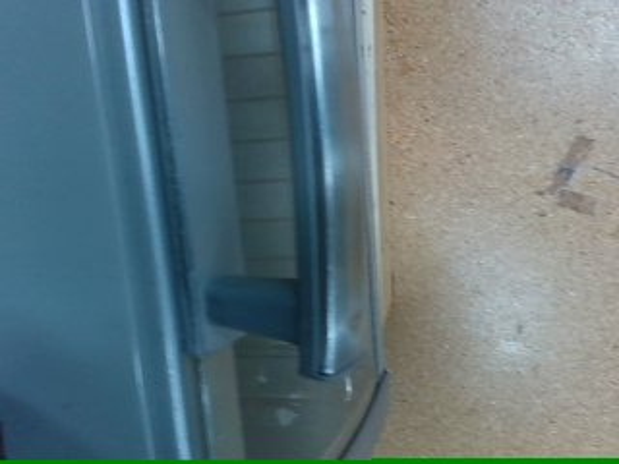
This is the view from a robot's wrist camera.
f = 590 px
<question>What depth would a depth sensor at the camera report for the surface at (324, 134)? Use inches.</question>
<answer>around 5.3 inches</answer>
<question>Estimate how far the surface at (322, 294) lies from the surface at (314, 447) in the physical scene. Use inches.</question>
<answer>around 5.1 inches</answer>
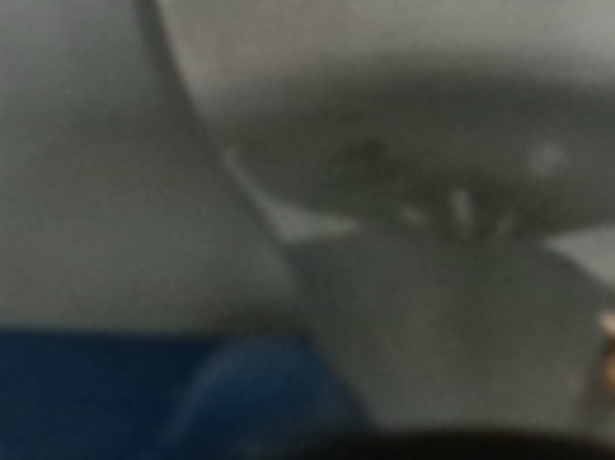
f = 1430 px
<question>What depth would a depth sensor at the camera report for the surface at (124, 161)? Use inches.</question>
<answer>around 4.0 inches</answer>
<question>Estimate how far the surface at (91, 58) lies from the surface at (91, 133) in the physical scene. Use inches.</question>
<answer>around 0.2 inches</answer>
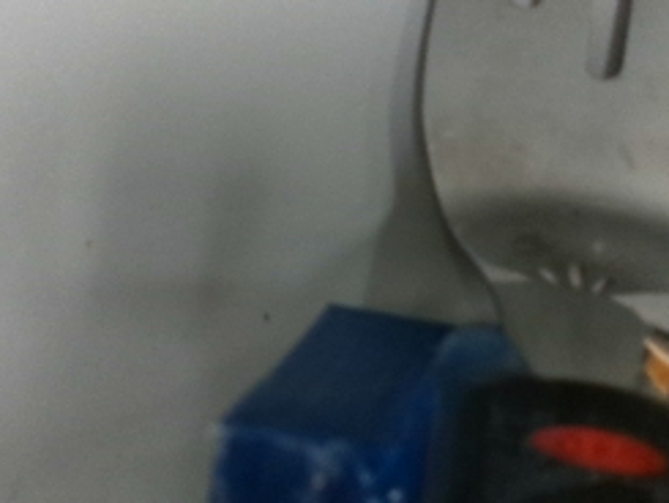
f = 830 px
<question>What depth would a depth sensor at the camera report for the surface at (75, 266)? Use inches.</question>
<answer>around 4.2 inches</answer>
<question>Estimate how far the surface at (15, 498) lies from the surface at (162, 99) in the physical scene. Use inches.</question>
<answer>around 2.0 inches</answer>
